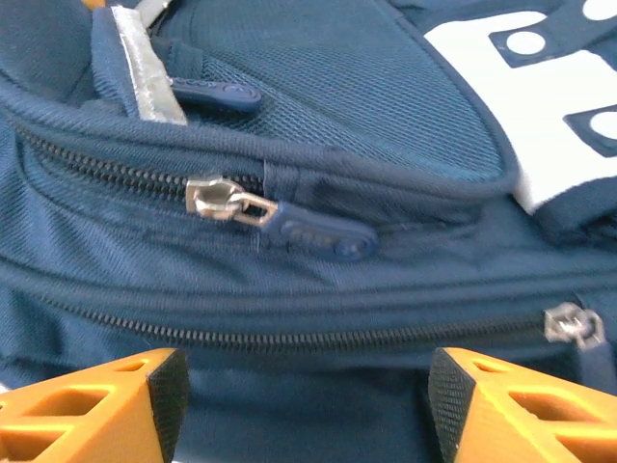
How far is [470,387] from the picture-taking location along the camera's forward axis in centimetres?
7.3

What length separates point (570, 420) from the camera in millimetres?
66

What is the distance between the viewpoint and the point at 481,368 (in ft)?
0.26

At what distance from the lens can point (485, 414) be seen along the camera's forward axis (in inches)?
2.64

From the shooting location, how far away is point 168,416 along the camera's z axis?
8.4 cm

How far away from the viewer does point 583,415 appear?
63 millimetres

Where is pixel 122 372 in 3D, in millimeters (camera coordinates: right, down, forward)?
(-38, 29, 76)

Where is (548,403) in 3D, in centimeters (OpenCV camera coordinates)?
(4.5, 3.3, 7.1)

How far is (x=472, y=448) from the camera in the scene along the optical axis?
7.2cm

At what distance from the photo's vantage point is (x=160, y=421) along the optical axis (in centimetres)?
8.0

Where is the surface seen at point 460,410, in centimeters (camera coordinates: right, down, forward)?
(3.1, 3.7, 7.7)

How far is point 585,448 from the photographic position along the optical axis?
59mm
